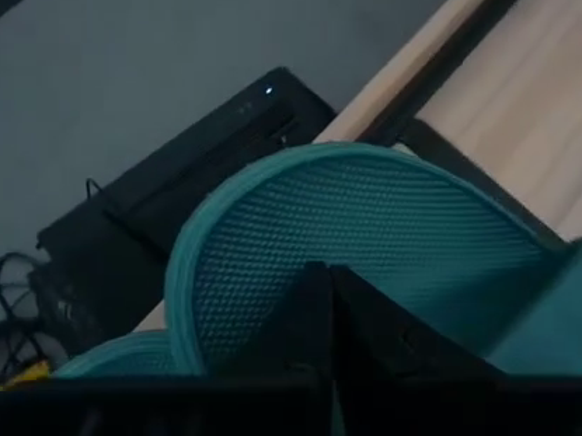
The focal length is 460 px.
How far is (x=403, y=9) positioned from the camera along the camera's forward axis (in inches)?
50.07

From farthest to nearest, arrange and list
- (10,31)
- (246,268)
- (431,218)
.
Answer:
1. (10,31)
2. (431,218)
3. (246,268)

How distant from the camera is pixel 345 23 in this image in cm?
124.7

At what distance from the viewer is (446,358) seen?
0.206 feet

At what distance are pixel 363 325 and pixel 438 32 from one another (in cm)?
30.9

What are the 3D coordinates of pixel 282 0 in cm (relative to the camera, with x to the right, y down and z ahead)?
(-2.4, -60.2, 124.0)

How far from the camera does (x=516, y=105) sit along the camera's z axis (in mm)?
336

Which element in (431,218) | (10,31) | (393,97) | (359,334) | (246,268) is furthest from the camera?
(10,31)

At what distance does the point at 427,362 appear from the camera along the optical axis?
0.06m

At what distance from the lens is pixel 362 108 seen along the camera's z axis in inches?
12.23

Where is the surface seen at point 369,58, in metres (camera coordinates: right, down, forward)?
(0.215, -0.439, 1.238)

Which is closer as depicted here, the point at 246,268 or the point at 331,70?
the point at 246,268

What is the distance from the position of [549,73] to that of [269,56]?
961mm

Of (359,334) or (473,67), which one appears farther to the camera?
(473,67)

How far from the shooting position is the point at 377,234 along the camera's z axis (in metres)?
0.14

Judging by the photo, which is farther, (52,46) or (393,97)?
(52,46)

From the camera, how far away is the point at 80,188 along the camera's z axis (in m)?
1.11

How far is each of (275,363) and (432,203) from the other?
0.10 metres

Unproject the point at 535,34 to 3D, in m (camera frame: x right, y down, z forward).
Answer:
(0.189, -0.142, 0.348)

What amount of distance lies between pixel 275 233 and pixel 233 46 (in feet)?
3.89

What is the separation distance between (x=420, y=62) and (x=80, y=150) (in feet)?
3.35

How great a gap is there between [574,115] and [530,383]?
1.223ft

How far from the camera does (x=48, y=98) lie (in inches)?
45.00
